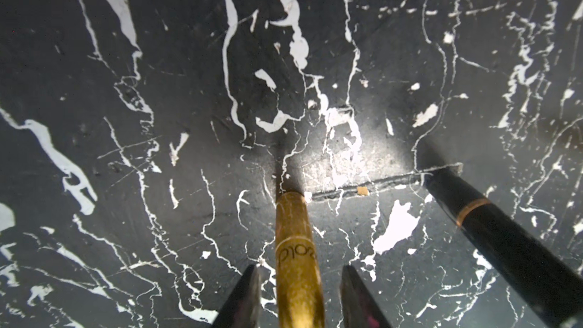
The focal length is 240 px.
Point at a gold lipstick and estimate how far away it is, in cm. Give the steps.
Location: (292, 231)
Edges: (276, 274), (319, 270)
Size in the image = √((319 − 276)² + (274 − 270)²) = 43 px
Real size ≈ 1.8 cm
Distance from the camera = focal length × real size ÷ size in the image = 240 × 1.8 ÷ 43 = 10.0 cm
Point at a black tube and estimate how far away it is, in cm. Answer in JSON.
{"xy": [505, 242], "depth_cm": 10.0}
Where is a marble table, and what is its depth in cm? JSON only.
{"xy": [156, 85], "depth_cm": 10.7}
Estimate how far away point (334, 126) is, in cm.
12.4
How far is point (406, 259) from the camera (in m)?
0.171
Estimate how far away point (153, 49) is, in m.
0.102
